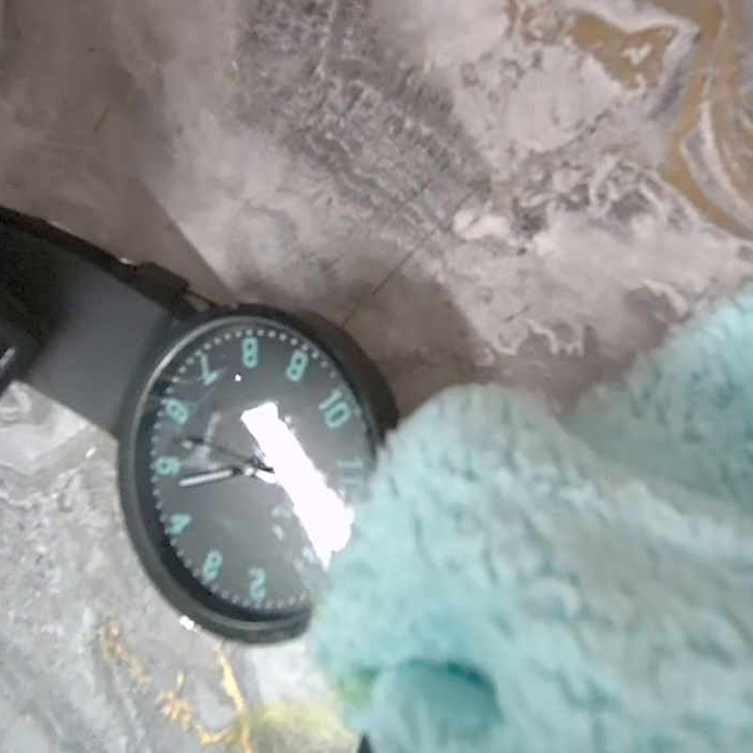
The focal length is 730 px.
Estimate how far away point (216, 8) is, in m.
0.114
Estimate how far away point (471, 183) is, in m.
0.101
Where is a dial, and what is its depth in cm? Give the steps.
Pixel: (252, 425)
Edges: (193, 618), (293, 324)
Size in pixels = √((293 − 193)² + (618 − 324)²) = 311 px
Real size ≈ 3.9 cm
Distance = focal length × real size / size in pixels = 730 × 3.9 / 311 = 9.2 cm
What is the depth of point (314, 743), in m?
0.107
